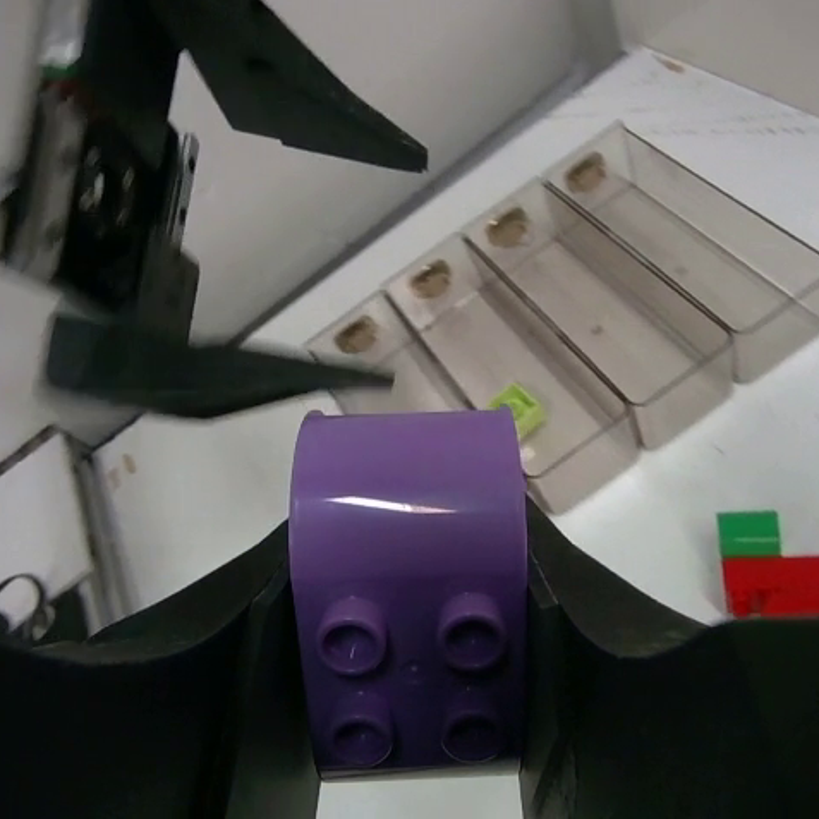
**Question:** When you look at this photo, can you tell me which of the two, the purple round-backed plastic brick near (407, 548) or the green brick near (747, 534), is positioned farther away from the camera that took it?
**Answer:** green brick

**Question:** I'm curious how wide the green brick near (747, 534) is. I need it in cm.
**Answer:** 3.0

